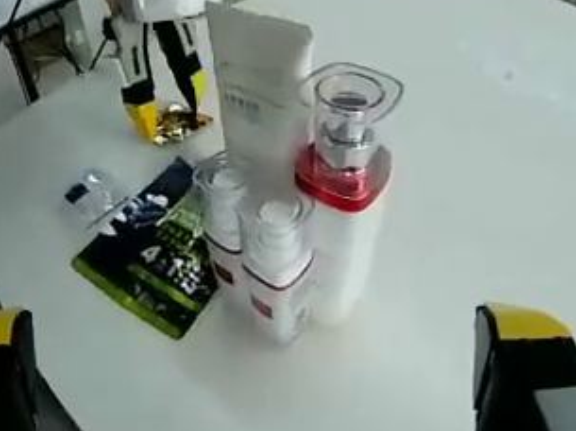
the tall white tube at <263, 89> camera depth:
165 millimetres
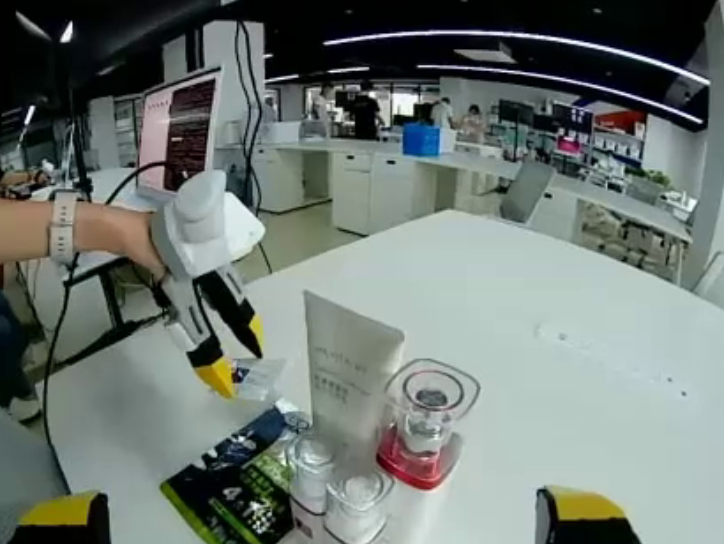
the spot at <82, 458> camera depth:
252 millimetres
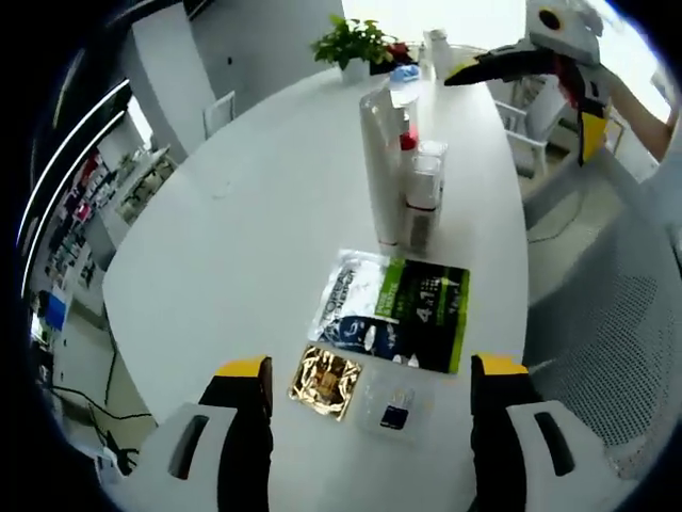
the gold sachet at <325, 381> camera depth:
200 millimetres
